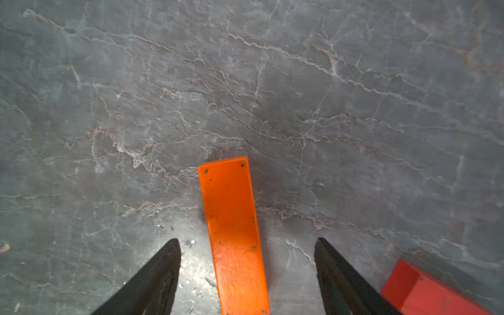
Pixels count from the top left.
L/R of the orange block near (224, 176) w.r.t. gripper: left
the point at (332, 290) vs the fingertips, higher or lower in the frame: lower
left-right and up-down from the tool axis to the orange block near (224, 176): 0.6 inches to the left and 1.2 inches up
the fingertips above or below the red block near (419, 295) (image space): above
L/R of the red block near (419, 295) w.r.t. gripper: right
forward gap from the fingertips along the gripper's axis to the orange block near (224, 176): 0.9 inches
